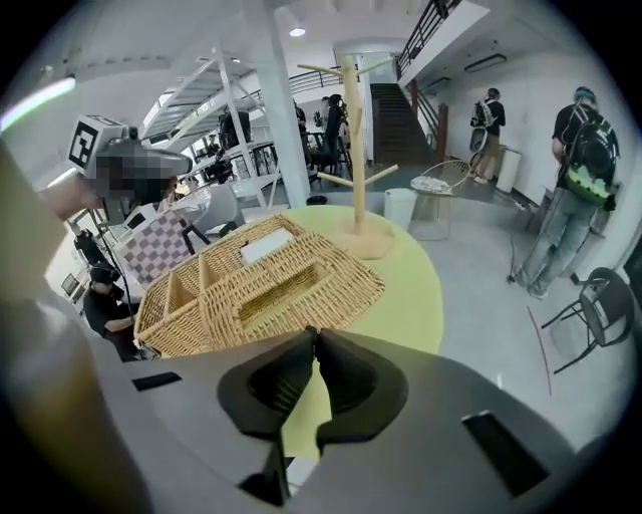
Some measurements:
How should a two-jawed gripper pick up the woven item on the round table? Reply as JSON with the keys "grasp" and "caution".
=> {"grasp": "close the jaws gently on a firm edge or rim", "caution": "avoid squeezing hard, as the woven strands can bend or snap"}
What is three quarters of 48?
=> It is 36
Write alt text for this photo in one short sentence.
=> A gripper faces a round green table with wickerwork and a wooden stand in a busy white-walled room.
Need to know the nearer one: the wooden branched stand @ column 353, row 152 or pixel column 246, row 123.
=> The wooden branched stand @ column 353, row 152.
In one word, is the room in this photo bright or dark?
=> Bright
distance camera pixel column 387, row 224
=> 0.349 m.
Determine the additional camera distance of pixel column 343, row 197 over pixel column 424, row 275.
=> 1.536 m.
